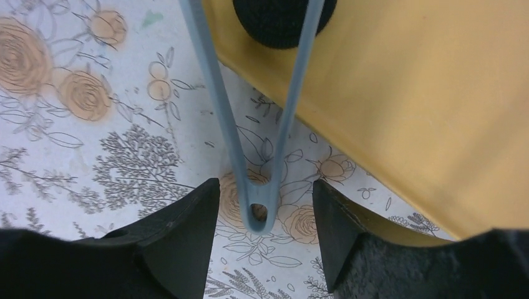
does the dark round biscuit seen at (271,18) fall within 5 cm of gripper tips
no
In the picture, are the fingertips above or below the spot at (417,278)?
above
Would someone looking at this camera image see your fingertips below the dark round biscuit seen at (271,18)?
yes
